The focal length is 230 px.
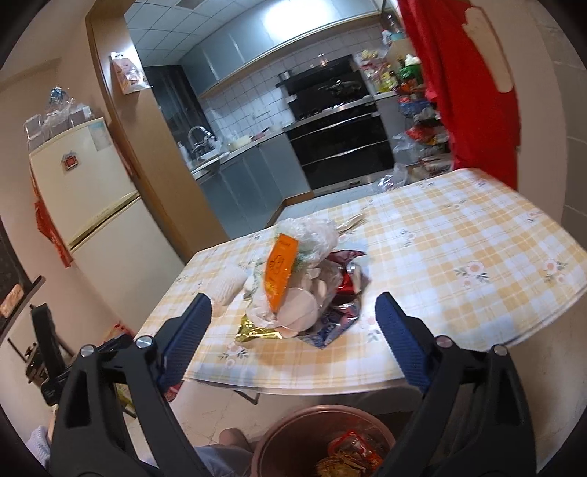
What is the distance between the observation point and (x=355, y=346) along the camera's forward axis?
1.000 ft

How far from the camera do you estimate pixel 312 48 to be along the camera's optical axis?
1.869 m

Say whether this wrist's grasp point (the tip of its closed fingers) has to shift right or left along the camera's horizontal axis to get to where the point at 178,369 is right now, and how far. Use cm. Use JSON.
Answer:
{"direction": "left", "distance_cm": 4.9}

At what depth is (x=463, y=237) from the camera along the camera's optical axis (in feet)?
1.220

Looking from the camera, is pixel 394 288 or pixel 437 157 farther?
pixel 437 157

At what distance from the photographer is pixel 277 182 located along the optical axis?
2344 mm

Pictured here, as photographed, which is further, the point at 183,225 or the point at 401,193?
the point at 183,225

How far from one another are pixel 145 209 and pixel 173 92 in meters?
2.071

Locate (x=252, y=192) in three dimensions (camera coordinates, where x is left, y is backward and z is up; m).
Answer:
(0.359, -1.931, 0.375)

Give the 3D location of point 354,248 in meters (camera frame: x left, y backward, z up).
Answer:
(-0.143, -0.518, -0.030)

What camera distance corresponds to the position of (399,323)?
8.6 cm

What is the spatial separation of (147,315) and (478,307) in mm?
1193

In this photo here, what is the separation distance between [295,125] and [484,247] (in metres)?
1.973

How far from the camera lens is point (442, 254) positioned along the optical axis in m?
0.370

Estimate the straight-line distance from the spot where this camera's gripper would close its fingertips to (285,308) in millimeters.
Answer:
201

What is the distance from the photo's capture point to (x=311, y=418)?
327 mm

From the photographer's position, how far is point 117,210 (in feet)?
2.679

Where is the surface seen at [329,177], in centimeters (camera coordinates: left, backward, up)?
(-35.6, -218.5, 58.1)

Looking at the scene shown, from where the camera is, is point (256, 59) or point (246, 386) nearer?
point (246, 386)

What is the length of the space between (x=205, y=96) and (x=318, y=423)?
3.084 m

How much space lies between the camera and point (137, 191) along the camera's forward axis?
0.933 m

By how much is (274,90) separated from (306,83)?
432 millimetres

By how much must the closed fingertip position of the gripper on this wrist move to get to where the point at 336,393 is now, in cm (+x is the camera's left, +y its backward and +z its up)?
(-5.9, -12.5, -18.5)

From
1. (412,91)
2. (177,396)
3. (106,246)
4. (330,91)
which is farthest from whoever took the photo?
(330,91)

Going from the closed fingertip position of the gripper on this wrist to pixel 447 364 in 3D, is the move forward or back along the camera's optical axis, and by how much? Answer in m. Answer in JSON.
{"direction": "back", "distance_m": 0.073}

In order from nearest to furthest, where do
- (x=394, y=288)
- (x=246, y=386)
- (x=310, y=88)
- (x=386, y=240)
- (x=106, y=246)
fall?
(x=246, y=386) < (x=394, y=288) < (x=386, y=240) < (x=106, y=246) < (x=310, y=88)

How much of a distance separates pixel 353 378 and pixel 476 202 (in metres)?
0.504
